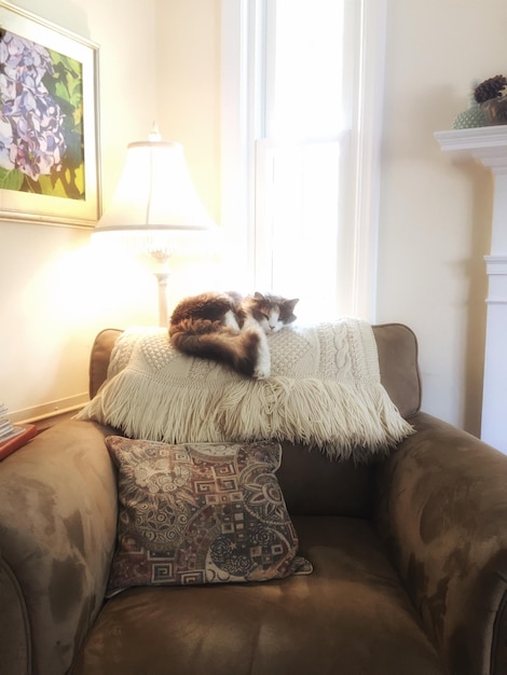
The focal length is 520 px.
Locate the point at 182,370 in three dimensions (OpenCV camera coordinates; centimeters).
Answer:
(-20, 9, 150)

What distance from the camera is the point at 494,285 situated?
5.34 ft

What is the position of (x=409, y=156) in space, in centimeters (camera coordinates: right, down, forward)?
(54, -62, 180)

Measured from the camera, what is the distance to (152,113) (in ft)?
6.91

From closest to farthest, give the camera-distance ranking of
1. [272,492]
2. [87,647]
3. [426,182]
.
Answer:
[87,647] < [272,492] < [426,182]

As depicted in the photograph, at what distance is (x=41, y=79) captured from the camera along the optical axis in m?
1.61

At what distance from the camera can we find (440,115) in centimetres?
175

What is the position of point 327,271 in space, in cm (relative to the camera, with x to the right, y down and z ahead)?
(28, -26, 201)

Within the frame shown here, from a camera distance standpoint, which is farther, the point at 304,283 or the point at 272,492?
the point at 304,283

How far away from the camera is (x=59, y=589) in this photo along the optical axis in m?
0.93

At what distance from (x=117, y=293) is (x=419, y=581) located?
4.75 ft

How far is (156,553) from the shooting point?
114cm

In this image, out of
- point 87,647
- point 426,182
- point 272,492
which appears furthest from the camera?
point 426,182

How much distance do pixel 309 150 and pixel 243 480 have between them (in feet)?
4.33

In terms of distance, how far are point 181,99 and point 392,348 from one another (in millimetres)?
1303

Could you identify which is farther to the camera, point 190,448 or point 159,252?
point 159,252

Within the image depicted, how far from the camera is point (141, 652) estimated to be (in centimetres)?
93

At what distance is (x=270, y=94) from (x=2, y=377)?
1.43 meters

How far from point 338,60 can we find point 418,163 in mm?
521

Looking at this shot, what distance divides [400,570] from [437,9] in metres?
1.71

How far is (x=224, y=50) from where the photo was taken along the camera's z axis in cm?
196

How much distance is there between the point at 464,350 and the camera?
179 cm
